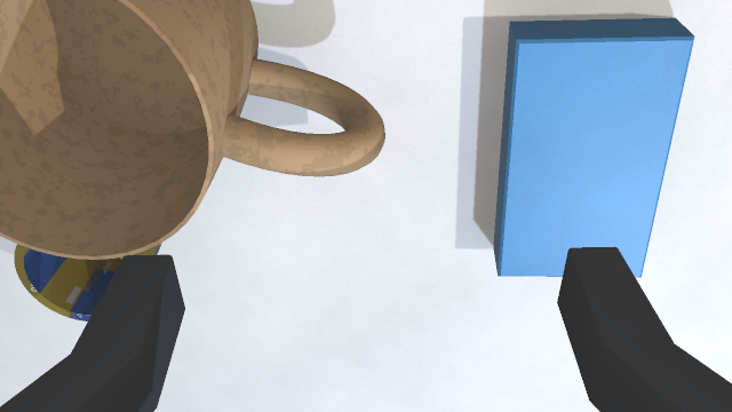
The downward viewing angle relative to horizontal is 57 deg.
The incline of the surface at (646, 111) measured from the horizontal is 0 deg.
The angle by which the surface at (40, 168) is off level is 88 deg.
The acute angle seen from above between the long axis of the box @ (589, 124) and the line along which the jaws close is 89 deg.
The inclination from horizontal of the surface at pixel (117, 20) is 0 deg.
